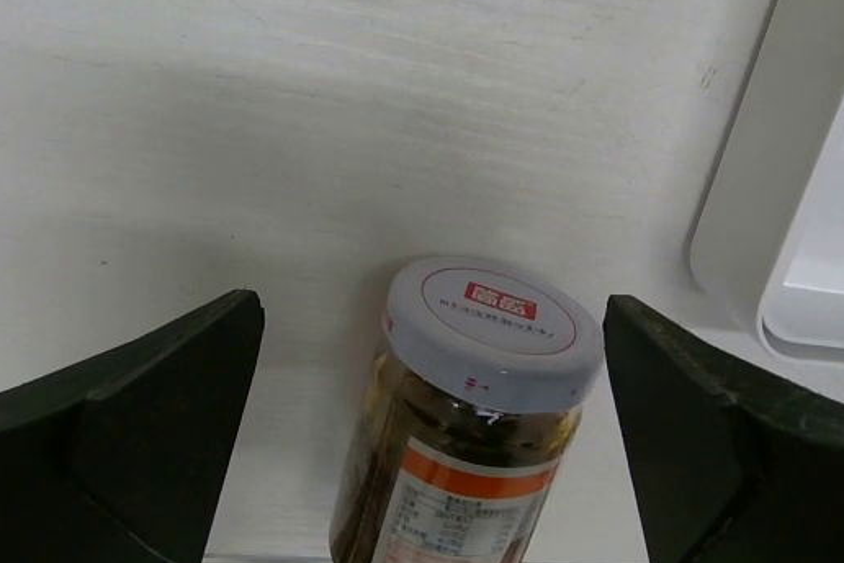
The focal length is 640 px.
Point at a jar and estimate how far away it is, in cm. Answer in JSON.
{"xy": [488, 360], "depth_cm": 14.3}
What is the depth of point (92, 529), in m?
0.082
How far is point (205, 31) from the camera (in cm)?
16.6
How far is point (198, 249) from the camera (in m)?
0.190
